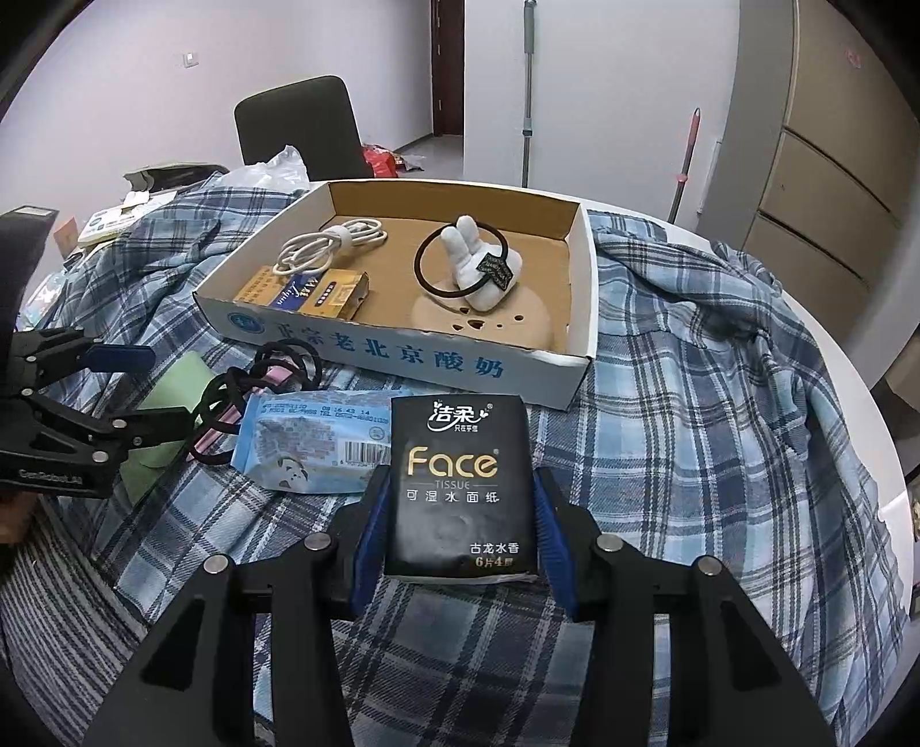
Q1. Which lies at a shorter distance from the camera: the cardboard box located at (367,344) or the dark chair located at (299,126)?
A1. the cardboard box

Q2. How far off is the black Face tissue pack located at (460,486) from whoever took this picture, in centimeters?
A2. 10.7 centimeters

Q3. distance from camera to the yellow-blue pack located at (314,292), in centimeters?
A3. 20.7 centimeters

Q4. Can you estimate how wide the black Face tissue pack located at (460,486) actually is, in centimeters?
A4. 4.5 centimeters

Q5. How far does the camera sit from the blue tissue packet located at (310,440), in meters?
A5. 0.129 meters

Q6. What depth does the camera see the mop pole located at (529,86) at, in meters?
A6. 0.883 meters

